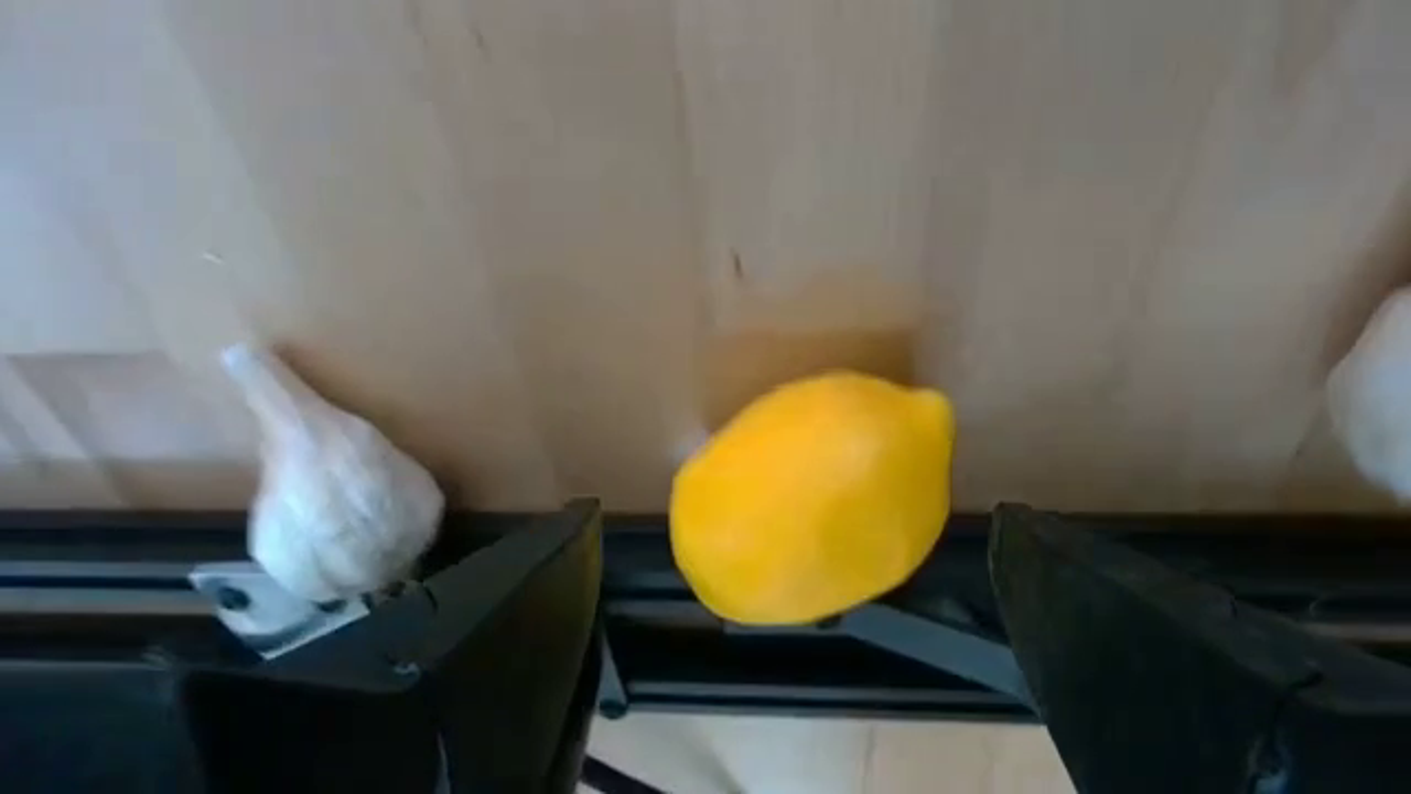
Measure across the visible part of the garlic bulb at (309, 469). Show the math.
Physical size: about 4.3 cm
Edges: (249, 545), (353, 414)
Apparent size = sqrt((353 - 249)^2 + (545 - 414)^2) = 167 px
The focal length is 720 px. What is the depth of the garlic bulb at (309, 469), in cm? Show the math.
Depth = focal length * physical size / apparent size = 720 * 4.3 / 167 = 18.5 cm
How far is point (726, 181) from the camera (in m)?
0.139
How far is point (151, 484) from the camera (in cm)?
20.7
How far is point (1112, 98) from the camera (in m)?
0.125
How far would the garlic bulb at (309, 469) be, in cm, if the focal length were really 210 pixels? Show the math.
Depth = focal length * physical size / apparent size = 210 * 4.3 / 167 = 5.4 cm
